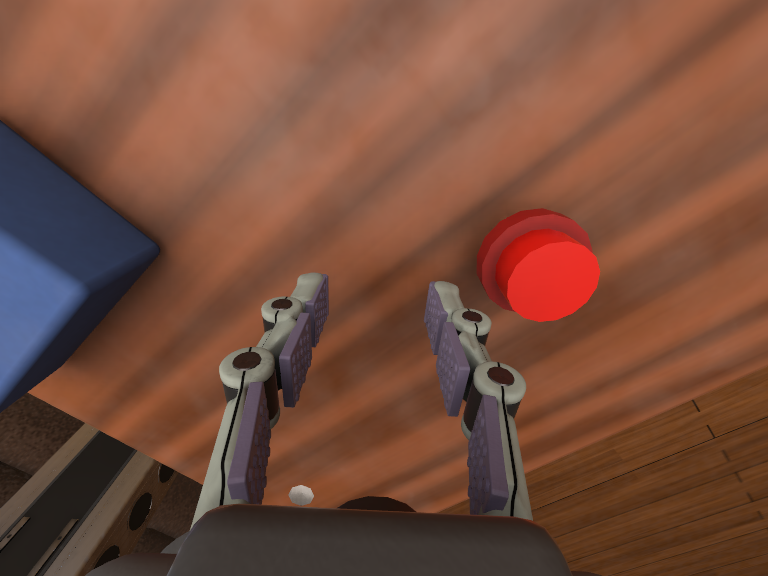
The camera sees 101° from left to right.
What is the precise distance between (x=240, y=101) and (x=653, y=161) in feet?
0.65

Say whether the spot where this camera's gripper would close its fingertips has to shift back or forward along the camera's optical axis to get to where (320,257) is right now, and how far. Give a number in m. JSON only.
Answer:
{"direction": "forward", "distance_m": 0.040}

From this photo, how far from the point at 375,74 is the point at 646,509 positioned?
7.994ft

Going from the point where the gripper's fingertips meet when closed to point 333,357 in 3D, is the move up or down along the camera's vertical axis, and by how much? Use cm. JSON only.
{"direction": "down", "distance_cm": 3.4}

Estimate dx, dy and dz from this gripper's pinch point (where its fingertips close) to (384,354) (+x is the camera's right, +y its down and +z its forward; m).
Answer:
(0.003, 0.031, 0.072)

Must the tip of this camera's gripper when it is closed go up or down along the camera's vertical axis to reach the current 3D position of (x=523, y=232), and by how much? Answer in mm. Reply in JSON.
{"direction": "up", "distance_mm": 36}

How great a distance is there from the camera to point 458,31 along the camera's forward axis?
13.2 cm

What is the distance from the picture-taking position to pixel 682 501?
1.65 metres

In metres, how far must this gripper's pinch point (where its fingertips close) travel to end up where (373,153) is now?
0.08

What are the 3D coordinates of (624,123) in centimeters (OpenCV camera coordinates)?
(11.1, -7.6, 14.7)

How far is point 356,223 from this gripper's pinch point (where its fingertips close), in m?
0.06

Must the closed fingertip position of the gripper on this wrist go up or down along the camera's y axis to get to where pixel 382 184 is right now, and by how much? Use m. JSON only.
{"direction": "up", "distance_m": 0.065}

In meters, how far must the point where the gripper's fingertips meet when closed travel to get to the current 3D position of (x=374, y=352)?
0.08

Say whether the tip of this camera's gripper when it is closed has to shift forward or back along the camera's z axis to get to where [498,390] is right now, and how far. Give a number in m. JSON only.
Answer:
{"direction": "back", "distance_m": 0.050}

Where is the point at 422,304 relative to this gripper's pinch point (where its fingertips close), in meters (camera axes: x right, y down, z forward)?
(0.027, -0.003, 0.054)

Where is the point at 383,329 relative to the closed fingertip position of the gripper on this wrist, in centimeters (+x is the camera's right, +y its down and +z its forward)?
(0.3, 1.4, 6.3)

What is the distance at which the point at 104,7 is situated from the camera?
0.13 metres

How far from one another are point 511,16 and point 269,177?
126 mm

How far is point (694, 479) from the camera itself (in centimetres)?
155.8

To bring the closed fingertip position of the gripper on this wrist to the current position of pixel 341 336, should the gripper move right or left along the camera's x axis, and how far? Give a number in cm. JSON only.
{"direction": "left", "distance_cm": 2.4}
